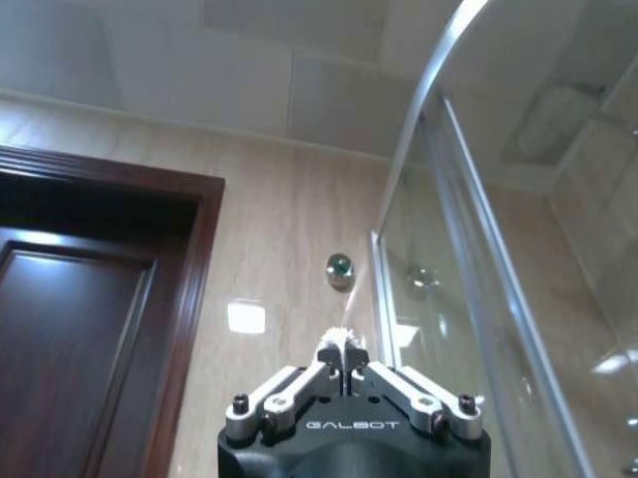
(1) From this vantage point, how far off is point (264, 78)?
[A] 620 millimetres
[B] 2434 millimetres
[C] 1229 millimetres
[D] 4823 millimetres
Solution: [C]
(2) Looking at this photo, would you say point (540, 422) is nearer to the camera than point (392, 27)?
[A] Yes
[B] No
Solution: [A]
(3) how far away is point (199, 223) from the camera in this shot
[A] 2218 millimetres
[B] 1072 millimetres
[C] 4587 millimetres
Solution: [B]
